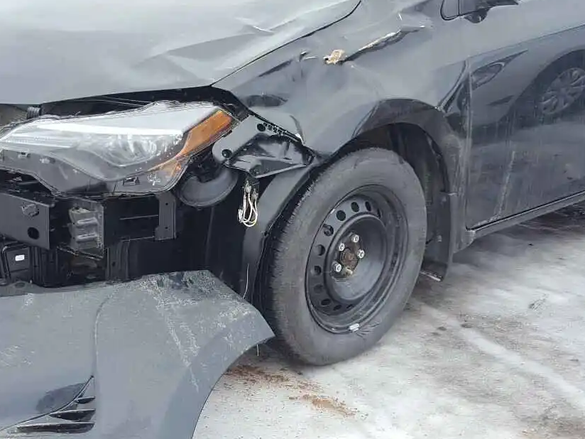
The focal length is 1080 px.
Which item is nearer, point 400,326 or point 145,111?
point 145,111

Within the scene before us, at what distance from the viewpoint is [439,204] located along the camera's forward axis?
373 cm

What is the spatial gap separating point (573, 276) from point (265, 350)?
60.1 inches

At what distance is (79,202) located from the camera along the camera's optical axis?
293 centimetres

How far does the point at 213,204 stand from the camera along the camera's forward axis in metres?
3.06

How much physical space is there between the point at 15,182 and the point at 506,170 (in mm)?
1774

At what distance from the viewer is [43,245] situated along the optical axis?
2.92m

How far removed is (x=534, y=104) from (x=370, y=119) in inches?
34.6

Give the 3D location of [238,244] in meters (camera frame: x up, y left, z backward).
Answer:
(-0.07, 0.16, -3.15)

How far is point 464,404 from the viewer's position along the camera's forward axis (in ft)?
11.3

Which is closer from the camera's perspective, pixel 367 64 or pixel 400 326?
pixel 367 64

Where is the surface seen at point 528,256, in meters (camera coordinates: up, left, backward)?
(-0.16, -1.01, -4.66)

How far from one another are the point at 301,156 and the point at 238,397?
2.62ft

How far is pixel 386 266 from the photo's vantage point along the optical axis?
12.0ft

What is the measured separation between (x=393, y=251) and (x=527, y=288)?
3.05 feet

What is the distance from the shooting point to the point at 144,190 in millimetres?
2815

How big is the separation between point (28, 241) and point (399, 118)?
1213 millimetres

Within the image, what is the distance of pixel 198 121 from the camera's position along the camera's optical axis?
9.41ft

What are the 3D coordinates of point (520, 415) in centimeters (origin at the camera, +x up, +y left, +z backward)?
(-60, -70, -340)

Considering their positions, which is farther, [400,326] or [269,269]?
[400,326]

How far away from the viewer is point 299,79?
123 inches
